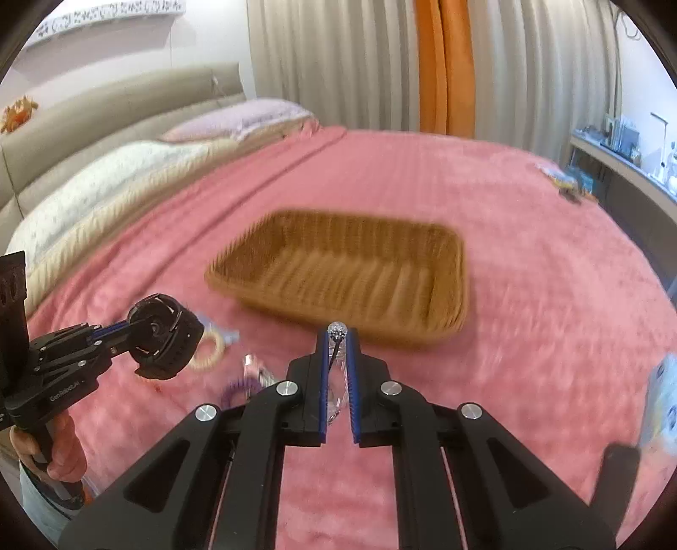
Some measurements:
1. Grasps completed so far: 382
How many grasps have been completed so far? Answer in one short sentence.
So far, 382 grasps have been completed.
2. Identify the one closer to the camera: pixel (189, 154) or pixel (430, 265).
pixel (430, 265)
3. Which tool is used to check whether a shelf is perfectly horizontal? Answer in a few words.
A spirit level
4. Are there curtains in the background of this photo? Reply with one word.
Yes
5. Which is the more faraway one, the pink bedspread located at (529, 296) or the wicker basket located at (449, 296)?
pink bedspread
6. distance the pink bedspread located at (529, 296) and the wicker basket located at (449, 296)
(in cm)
15.8
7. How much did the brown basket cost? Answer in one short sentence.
I can't tell what the basket cost from a photo.
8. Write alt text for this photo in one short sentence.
A robot gripper reaches toward small items beside an empty brown basket on a pink bed, while a hand holds another gripper at the left.
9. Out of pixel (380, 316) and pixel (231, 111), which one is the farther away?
pixel (231, 111)
